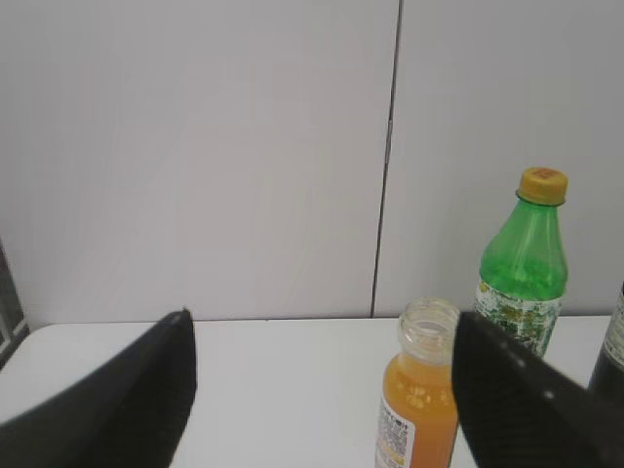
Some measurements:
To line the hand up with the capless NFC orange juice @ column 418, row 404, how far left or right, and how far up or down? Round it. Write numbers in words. Six centimetres to the right / thirteen centimetres down
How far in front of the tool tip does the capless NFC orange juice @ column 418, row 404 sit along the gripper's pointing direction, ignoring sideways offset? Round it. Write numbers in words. Thirteen centimetres
